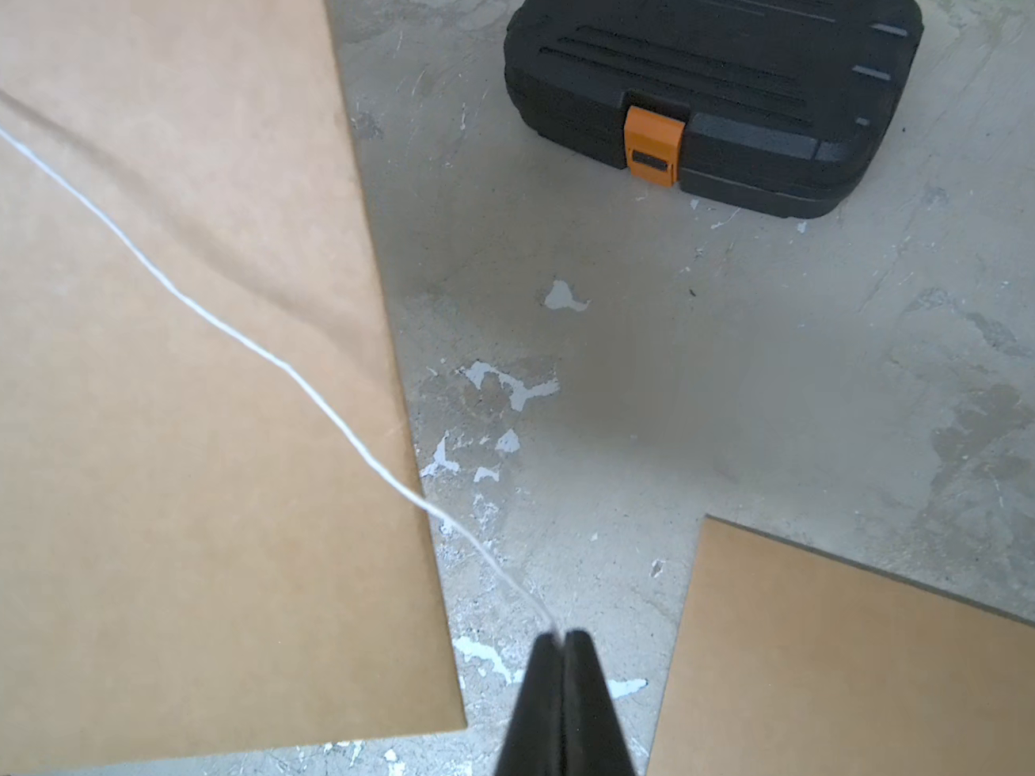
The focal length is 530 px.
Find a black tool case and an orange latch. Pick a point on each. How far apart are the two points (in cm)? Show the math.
Black tool case: at (743, 45), depth ≈ 33.2 cm
Orange latch: at (653, 134), depth ≈ 33.6 cm
Offset across the image ≈ 7.5 cm
Depth offset = 33.6 - 33.2 = 0.4 cm
Straight-line distance = sqrt(offset across the image^2 + depth offset^2) = sqrt(7.5^2 + 0.4^2) = 7.5 cm
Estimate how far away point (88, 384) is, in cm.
11.0
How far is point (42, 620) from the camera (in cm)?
12.4
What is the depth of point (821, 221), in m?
0.359
